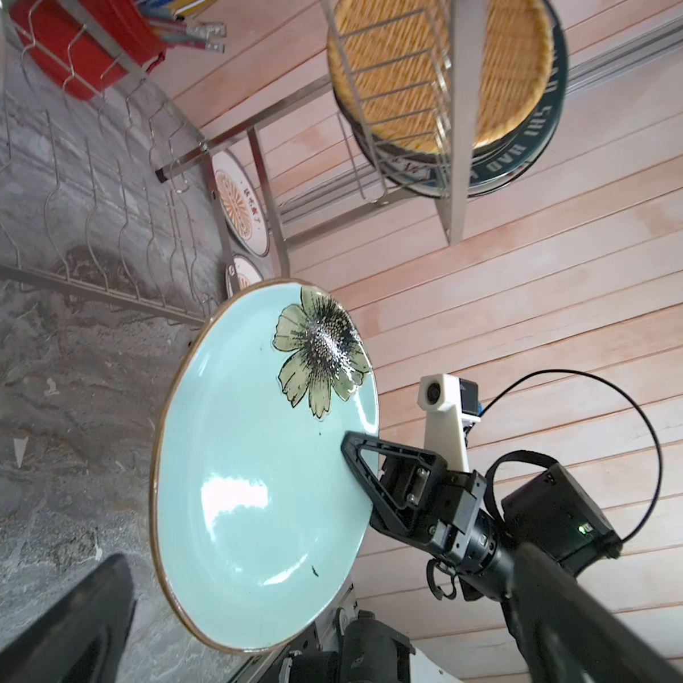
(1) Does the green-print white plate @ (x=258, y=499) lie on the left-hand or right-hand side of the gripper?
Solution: left
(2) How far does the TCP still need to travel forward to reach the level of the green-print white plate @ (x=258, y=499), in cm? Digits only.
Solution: 10.3
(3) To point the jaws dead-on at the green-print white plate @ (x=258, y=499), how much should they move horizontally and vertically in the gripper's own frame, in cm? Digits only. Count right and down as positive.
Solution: (-3.4, 8.4)
